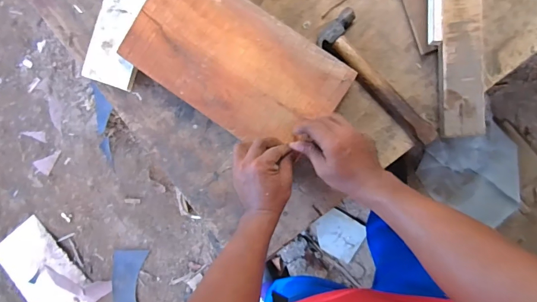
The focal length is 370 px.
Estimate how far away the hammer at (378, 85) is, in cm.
60.0
